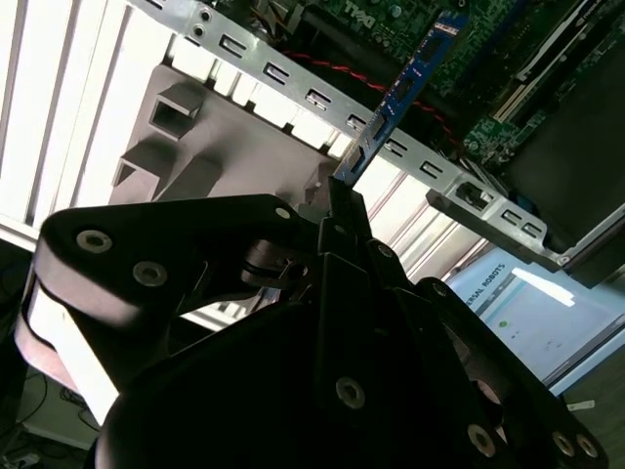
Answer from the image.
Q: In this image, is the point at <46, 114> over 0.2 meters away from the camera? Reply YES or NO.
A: YES
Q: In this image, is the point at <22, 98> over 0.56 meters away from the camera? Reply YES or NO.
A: NO
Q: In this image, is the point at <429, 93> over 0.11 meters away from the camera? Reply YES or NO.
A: YES
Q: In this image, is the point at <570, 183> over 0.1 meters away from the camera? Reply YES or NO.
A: YES
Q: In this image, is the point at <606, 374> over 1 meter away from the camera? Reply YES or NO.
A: YES
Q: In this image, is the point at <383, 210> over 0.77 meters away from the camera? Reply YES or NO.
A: NO
